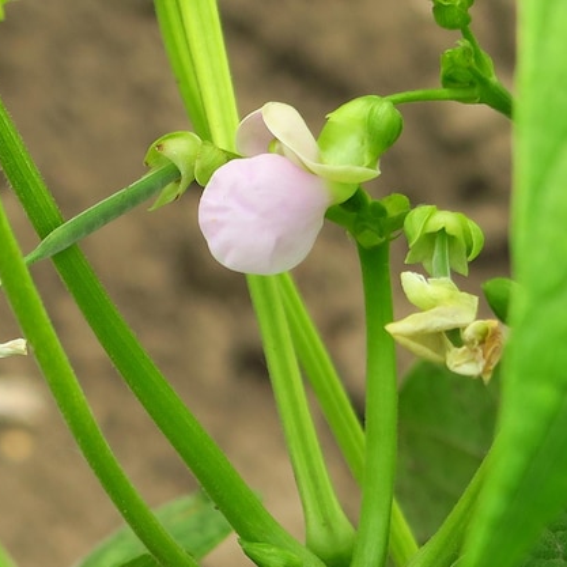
Prompt: What's the spatial distance between the dried flower at (445, 322) and the green stem at (301, 428), in inches? Leave out the unit.
Response: 1.1

